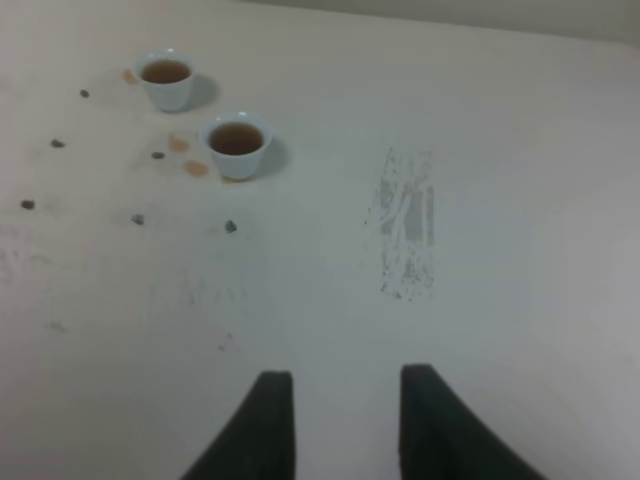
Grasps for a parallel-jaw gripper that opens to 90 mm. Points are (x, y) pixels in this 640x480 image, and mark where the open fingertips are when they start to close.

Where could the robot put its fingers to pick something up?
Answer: [[128, 97], [209, 84]]

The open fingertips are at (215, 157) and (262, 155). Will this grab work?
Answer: No

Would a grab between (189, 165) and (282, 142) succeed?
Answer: Yes

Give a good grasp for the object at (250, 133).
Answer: [[192, 161], [284, 152]]

